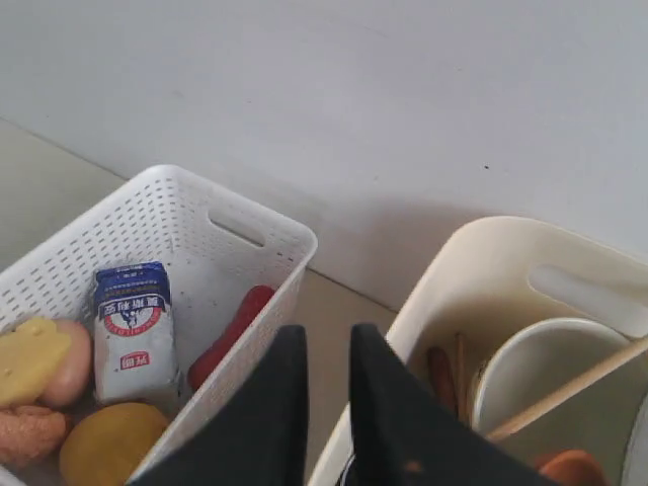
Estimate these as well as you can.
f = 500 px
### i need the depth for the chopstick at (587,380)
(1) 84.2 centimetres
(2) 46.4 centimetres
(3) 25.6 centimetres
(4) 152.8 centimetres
3

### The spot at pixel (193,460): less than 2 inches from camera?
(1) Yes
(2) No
2

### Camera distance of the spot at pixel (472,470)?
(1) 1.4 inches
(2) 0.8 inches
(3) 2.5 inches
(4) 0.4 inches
3

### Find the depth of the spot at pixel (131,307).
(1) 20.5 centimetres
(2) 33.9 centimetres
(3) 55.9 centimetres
2

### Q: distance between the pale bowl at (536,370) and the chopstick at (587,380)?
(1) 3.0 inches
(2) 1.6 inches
1

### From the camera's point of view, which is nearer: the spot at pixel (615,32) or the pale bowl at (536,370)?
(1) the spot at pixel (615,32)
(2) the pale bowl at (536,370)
1

